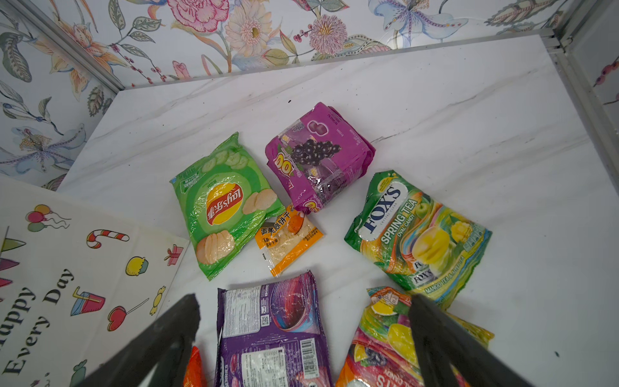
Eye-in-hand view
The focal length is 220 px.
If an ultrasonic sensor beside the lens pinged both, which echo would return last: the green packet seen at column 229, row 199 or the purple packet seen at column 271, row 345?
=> The green packet.
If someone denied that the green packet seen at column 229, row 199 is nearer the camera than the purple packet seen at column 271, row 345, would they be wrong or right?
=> Right.
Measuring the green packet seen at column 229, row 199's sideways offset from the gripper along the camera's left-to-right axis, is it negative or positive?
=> Negative.
